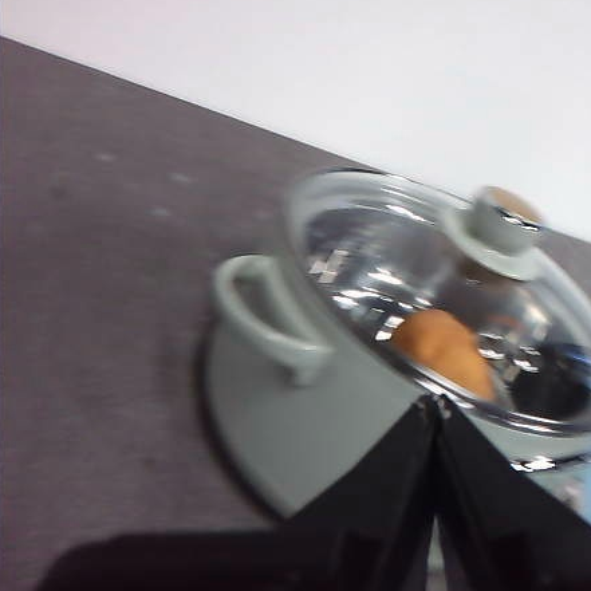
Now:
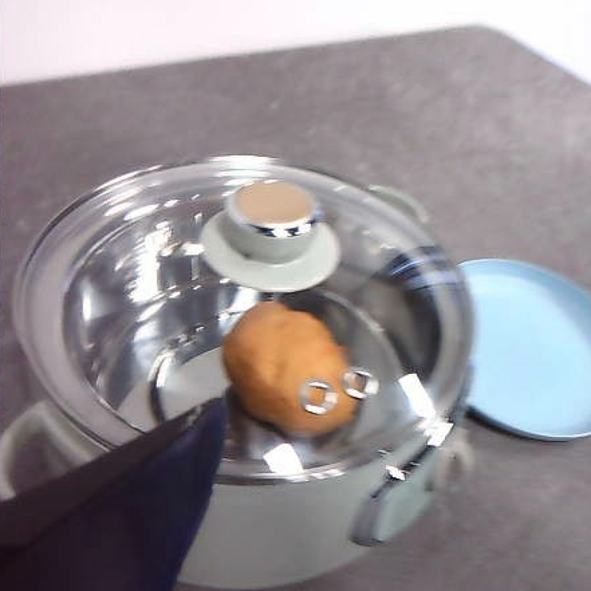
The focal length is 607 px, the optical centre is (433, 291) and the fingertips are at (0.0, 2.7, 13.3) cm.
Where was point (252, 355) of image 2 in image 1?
[420, 334]
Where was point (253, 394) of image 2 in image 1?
[412, 356]
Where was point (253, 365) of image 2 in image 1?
[418, 342]
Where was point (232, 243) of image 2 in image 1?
[469, 219]
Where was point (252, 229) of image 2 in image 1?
[494, 209]
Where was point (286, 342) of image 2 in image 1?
[451, 338]
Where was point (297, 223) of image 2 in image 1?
[531, 222]
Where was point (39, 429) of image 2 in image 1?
[256, 278]
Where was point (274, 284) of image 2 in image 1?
[486, 260]
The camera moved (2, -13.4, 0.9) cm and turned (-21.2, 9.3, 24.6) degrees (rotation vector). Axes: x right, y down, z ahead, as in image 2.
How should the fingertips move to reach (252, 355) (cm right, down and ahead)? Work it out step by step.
In image 1: (420, 334)
Lens distortion: small
Without the rotation = (420, 334) rotated by (21.2, -9.3, -24.6) degrees = (290, 133)
Disparity in y = 133 - 355 = -222 px
Pixels from centre = 133 - 291 = -158 px
Depth = (focal length × move down - pixels from centre × move ahead) / disparity = (607 × (-13.4) - (-158) × 0.9) / (-222) = (-8133.8 - (-142.2)) / (-222) = -7991.6 / (-222) = 36.0 cm
Right of the camera = (x - centre x) × depth / focal length = (252 - 433) × 36.0 / 607 = -10.7 cm
Down from the camera = (y - centre y) × depth / focal length = (355 - 291) × 36.0 / 607 = 3.8 cm
From the fingertips = (right, down, depth) - fingertips = (-10.7, 3.8, 36.0) - (0.0, 2.7, 13.3) = (-10.7, 1.1, 22.7) cm
Between the fingers? no
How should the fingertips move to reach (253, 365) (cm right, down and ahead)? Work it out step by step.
In image 1: (418, 342)
Lens distortion: small
Without the rotation = (418, 342) rotated by (21.2, -9.3, -24.6) degrees = (292, 142)
Disparity in y = 142 - 365 = -223 px
Pixels from centre = 142 - 291 = -149 px
Depth = (focal length × move down - pixels from centre × move ahead) / disparity = (607 × (-13.4) - (-149) × 0.9) / (-223) = (-8133.8 - (-134.1)) / (-223) = -7999.7 / (-223) = 35.9 cm
Right of the camera = (x - centre x) × depth / focal length = (253 - 433) × 35.9 / 607 = -10.6 cm
Down from the camera = (y - centre y) × depth / focal length = (365 - 291) × 35.9 / 607 = 4.4 cm
From the fingertips = (right, down, depth) - fingertips = (-10.6, 4.4, 35.9) - (0.0, 2.7, 13.3) = (-10.6, 1.7, 22.6) cm
Between the fingers? no
